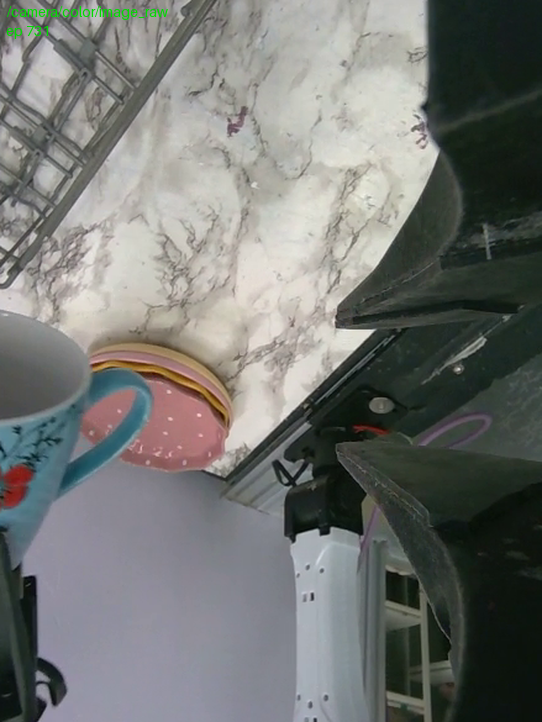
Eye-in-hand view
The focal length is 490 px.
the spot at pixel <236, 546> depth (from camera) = 0.796 m
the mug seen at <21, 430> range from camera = 0.159 m
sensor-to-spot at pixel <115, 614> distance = 0.660 m
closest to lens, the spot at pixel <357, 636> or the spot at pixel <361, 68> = The spot at pixel <361, 68>
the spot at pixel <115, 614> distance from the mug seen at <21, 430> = 0.611 m
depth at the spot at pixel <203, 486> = 0.823 m
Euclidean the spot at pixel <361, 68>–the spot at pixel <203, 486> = 0.672 m
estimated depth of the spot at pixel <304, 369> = 0.556 m
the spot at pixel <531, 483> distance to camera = 0.096 m
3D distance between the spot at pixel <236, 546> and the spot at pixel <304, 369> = 0.393 m
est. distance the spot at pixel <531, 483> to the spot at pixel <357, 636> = 0.448 m
